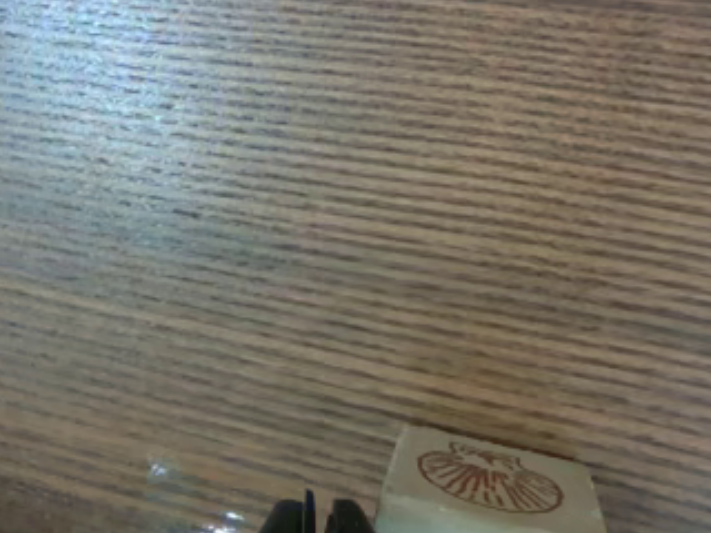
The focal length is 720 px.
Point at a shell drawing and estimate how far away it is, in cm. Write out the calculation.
Location: (485, 478)
Endpoints: (417, 462), (562, 496)
Span in the image = √((562 − 417)² + (496 − 462)²) = 149 px
Real span ≈ 2.2 cm
Depth = focal length × real span ÷ span in the image = 720 × 2.2 ÷ 149 = 10.6 cm
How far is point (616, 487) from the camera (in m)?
0.117
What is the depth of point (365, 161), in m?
0.119
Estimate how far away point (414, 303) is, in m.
0.120
